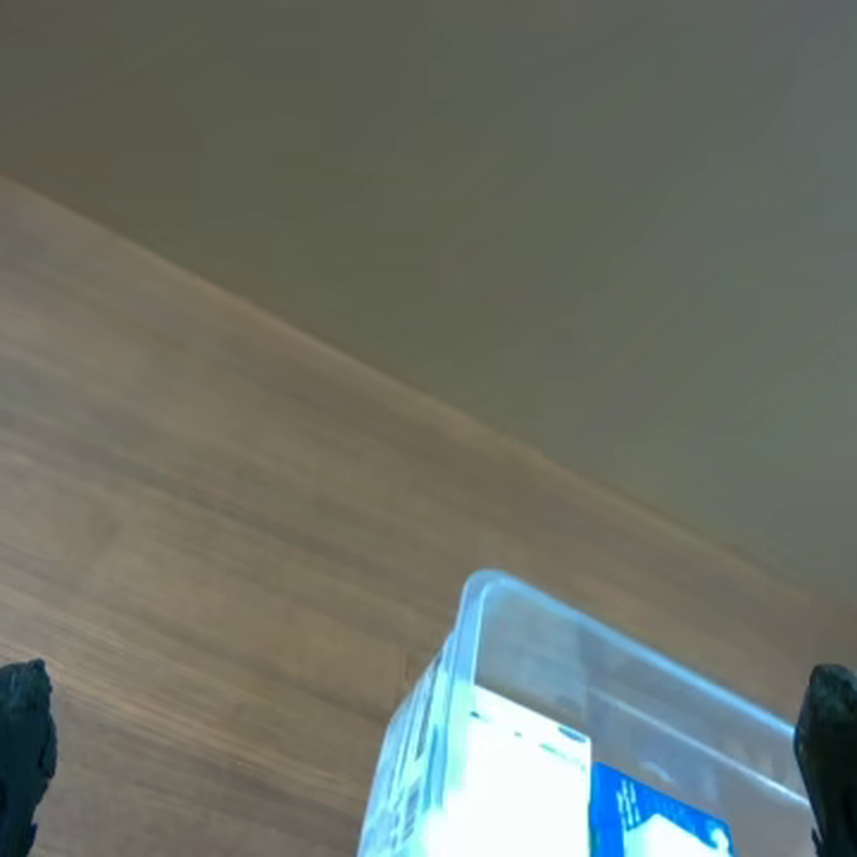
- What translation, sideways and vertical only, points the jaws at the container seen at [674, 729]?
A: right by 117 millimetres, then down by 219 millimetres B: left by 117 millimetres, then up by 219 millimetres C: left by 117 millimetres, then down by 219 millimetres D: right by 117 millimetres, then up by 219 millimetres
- A
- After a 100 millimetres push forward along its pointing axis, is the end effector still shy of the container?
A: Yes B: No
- A
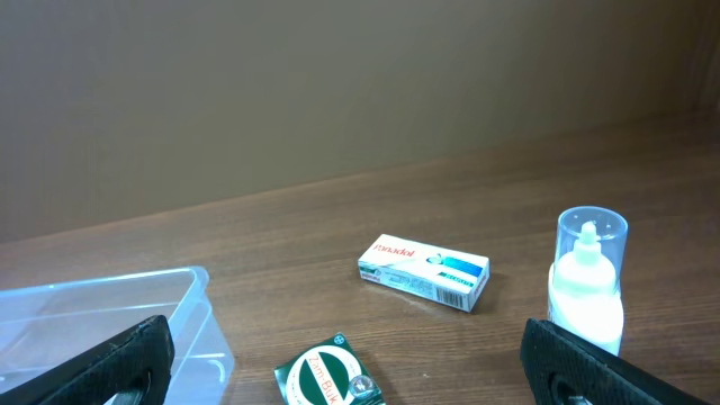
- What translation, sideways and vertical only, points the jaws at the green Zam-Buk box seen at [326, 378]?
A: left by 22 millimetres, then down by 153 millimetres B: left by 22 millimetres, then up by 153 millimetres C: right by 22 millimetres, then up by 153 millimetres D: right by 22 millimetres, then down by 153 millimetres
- A
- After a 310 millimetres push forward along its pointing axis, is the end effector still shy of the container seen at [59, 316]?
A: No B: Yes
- A
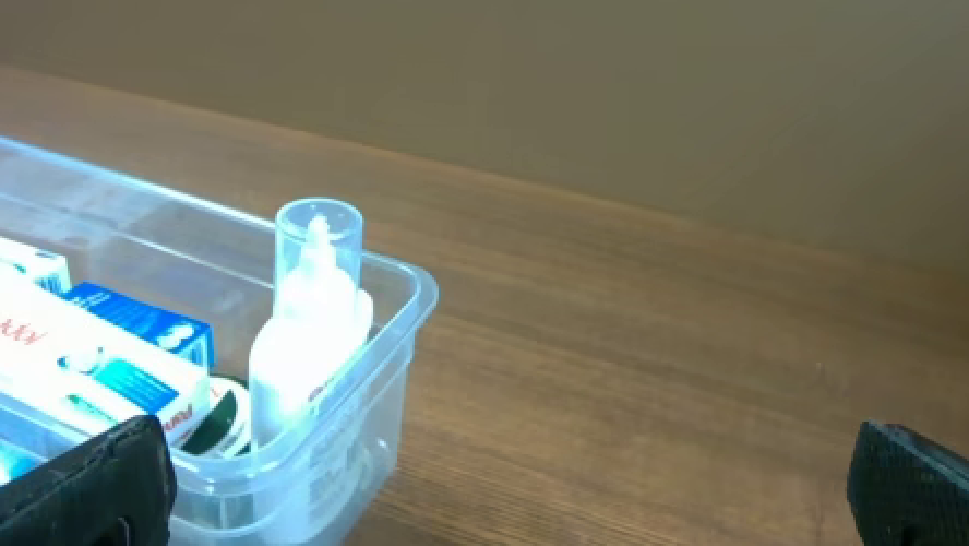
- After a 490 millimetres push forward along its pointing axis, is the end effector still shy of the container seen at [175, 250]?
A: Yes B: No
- B
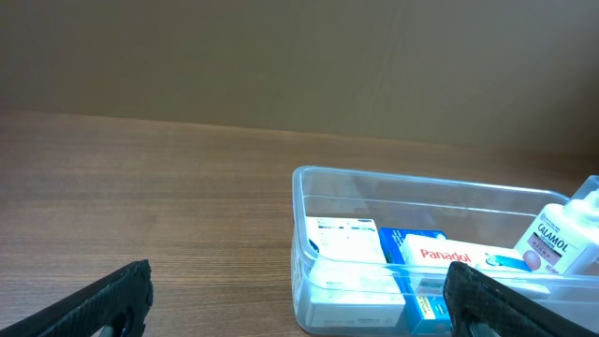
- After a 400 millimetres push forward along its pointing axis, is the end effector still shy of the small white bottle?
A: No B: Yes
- A
